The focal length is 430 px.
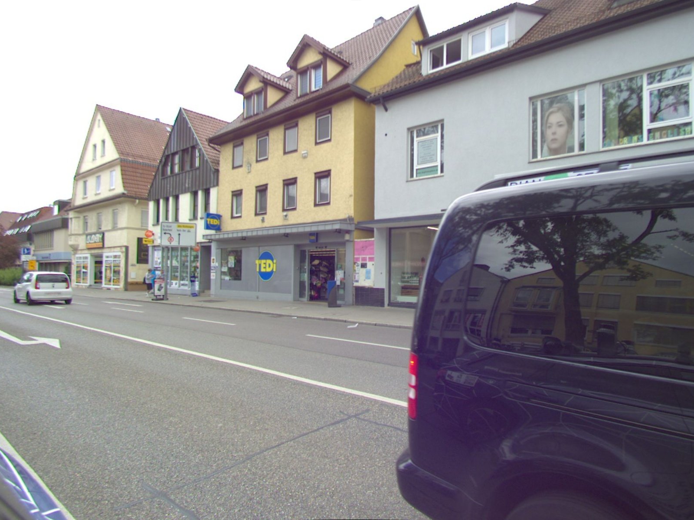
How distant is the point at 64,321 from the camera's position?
1271 cm

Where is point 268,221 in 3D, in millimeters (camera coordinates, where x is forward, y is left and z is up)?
(21632, 3925, 1875)

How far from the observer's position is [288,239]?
66.9ft

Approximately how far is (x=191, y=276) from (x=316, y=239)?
11.5m

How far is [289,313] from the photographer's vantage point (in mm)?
15558

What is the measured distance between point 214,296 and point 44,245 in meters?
48.2

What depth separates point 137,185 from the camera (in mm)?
34276

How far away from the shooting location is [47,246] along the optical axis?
5902 centimetres

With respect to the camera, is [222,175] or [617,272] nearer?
[617,272]

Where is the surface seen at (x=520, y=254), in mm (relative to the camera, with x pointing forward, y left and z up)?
(1734, -701, 23)

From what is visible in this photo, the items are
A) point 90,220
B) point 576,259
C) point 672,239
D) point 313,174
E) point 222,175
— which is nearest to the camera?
point 672,239

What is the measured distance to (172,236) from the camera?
2279 centimetres

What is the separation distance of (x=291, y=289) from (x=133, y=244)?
19.4m

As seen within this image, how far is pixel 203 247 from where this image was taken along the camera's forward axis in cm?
2625

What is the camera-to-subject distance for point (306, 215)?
1974cm

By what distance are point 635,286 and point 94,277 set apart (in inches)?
1745

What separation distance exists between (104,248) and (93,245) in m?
2.08

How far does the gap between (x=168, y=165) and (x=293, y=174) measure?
1344 centimetres

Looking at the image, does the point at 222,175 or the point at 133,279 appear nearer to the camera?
the point at 222,175

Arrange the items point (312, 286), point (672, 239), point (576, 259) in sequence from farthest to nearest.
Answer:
point (312, 286)
point (576, 259)
point (672, 239)

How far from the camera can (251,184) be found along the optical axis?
22.8m

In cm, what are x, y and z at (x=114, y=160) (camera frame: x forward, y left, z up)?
(3556, 1887, 787)

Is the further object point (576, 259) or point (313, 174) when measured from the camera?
point (313, 174)
